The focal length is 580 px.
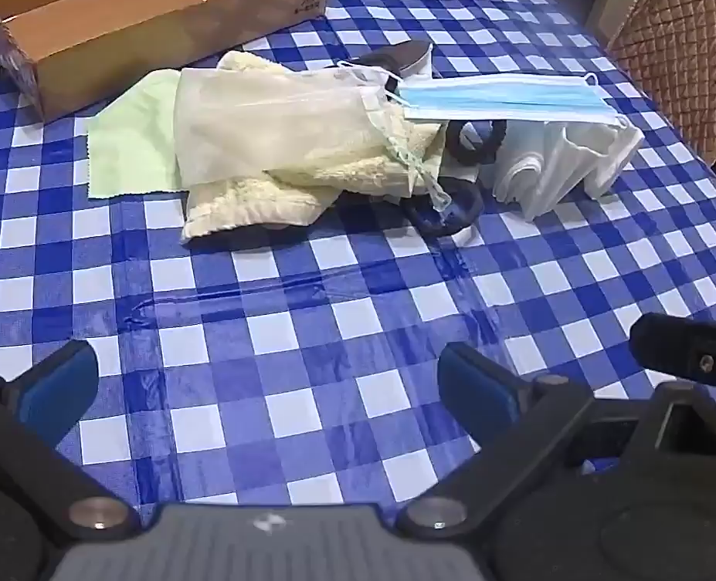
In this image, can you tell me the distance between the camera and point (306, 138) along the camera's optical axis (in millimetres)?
377

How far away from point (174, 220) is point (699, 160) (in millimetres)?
579

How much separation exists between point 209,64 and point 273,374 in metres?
0.325

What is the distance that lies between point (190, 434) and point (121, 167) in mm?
219

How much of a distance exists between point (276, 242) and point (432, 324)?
0.400 ft

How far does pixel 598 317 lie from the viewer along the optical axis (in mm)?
415

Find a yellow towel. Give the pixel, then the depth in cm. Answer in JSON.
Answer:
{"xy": [252, 204], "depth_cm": 37.3}

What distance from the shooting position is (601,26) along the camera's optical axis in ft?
7.194

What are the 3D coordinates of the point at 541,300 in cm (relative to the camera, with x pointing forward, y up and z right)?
(41.3, -1.0, 13.6)

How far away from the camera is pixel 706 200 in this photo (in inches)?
20.95

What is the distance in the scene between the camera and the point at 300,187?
0.392 meters

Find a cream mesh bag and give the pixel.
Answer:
(276, 120)

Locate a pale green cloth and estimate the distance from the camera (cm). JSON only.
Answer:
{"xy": [129, 143], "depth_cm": 42.1}

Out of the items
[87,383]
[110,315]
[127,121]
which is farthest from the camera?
[127,121]

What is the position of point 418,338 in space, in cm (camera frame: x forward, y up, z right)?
(37.5, -3.2, 4.0)

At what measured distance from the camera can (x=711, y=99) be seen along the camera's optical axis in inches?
39.16

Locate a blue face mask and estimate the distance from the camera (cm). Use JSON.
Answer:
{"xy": [507, 99], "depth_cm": 42.8}

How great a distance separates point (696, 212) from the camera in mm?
516

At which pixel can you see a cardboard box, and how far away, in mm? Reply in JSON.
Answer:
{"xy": [146, 26], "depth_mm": 425}

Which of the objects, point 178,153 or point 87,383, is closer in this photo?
point 87,383

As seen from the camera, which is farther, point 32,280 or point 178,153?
point 178,153

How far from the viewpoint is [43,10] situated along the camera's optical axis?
51.2 centimetres
